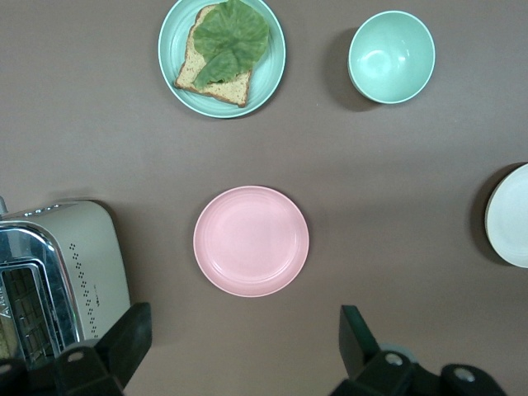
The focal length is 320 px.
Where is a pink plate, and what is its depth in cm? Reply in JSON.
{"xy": [252, 241], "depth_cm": 56.9}
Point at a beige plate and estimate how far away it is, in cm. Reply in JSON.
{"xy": [509, 216], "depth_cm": 57.7}
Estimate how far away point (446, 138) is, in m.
0.56
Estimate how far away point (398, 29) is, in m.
0.49
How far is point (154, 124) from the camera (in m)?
0.53
